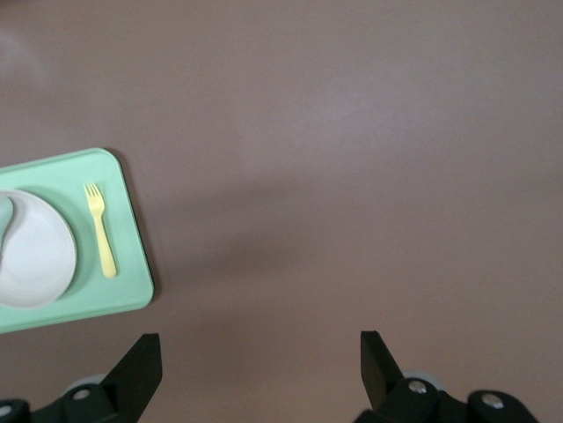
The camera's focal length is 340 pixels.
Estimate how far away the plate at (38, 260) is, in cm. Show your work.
Actual size: about 18.3 cm
Edge pixels: (38, 197), (38, 307)
Apparent size = 307 - 197 = 110 px
Depth = focal length * actual size / apparent size = 340 * 18.3 / 110 = 56.6 cm
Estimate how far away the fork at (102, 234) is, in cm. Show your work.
Actual size: about 15.5 cm
Edge pixels: (91, 183), (112, 277)
Apparent size = sqrt((112 - 91)^2 + (277 - 183)^2) = 96 px
Depth = focal length * actual size / apparent size = 340 * 15.5 / 96 = 54.9 cm
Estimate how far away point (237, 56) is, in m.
0.494
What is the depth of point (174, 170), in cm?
52.8
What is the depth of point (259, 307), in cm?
56.2
